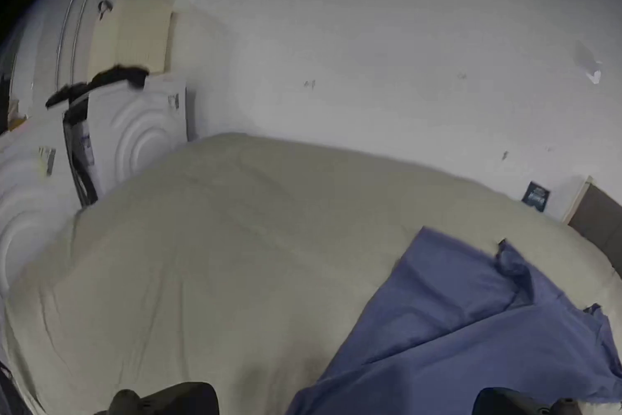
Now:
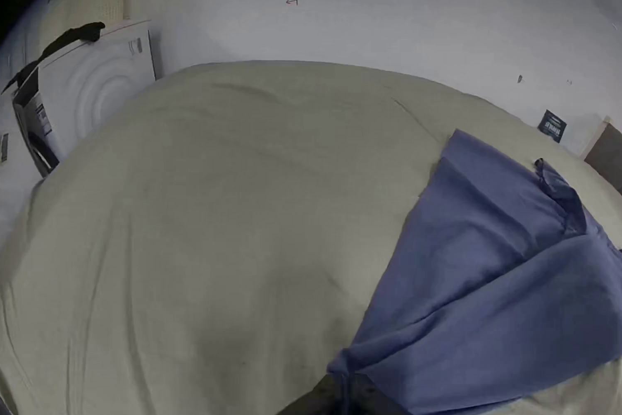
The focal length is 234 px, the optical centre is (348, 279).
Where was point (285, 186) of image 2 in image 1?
[288, 276]
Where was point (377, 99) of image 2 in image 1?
[366, 196]
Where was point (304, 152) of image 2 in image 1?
[303, 249]
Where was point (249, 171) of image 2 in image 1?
[265, 261]
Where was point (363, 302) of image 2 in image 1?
[329, 355]
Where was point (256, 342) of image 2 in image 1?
[264, 371]
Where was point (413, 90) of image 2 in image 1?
[400, 182]
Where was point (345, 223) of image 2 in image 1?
[324, 306]
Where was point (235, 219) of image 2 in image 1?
[255, 295]
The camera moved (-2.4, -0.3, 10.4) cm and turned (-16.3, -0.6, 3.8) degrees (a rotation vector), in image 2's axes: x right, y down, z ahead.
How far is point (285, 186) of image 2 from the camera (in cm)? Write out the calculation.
In image 1: (288, 276)
Lens distortion: too large to triangulate
Depth ≈ 18.8 cm
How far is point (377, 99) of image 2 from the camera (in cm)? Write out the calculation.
In image 1: (366, 196)
Lens distortion: too large to triangulate
Depth ≈ 34.9 cm
